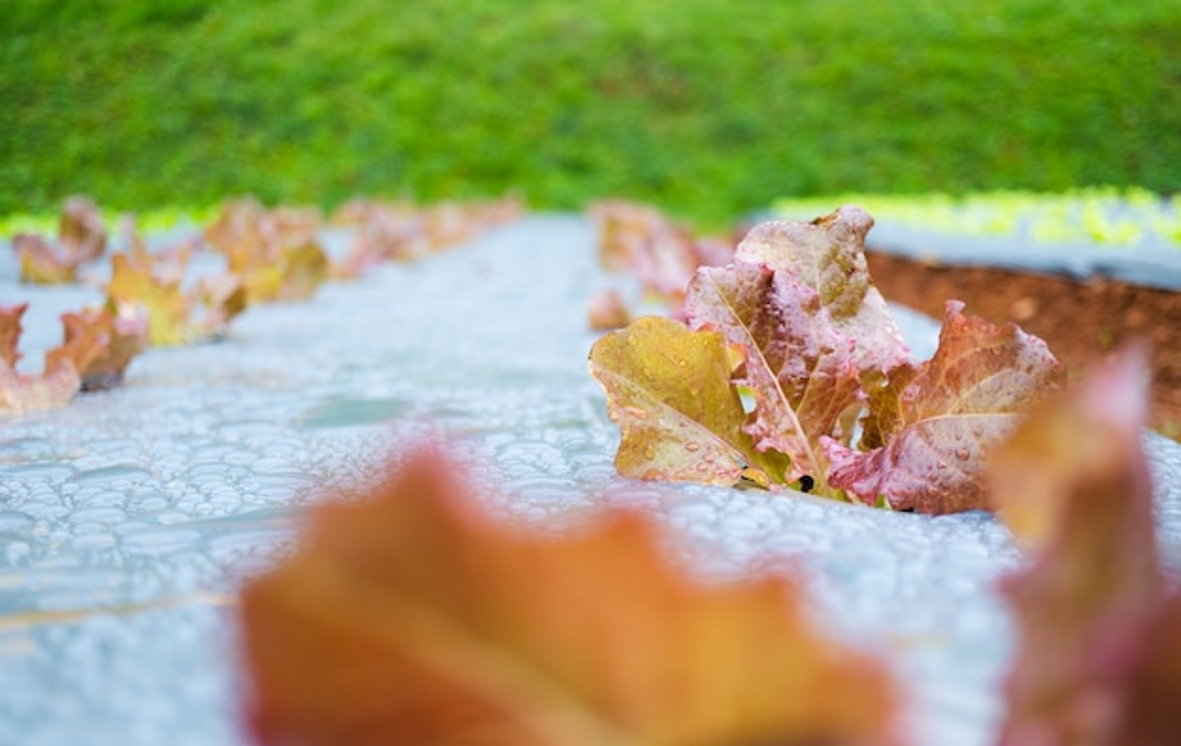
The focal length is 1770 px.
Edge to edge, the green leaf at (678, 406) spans 5.0 centimeters.
